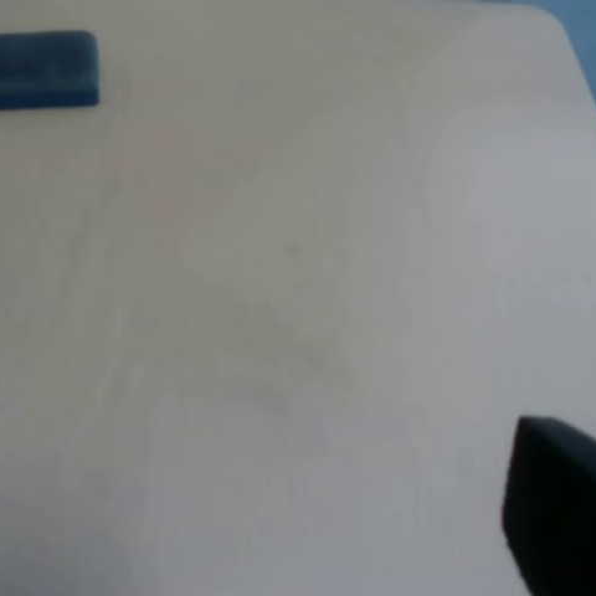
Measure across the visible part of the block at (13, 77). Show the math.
Real size ≈ 5.2 cm
Edges: (12, 34), (15, 109)
Size in pixels = √((15 − 12)² + (109 − 34)²) = 75 px
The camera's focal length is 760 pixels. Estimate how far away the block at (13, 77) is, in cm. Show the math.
Distance = focal length × real size / size in pixels = 760 × 5.2 / 75 = 52.7 cm
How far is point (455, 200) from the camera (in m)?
0.499
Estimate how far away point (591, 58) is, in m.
0.632
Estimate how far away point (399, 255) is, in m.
0.470
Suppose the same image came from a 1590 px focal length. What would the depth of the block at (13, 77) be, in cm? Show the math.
Distance = focal length × real size / size in pixels = 1590 × 5.2 / 75 = 110.2 cm
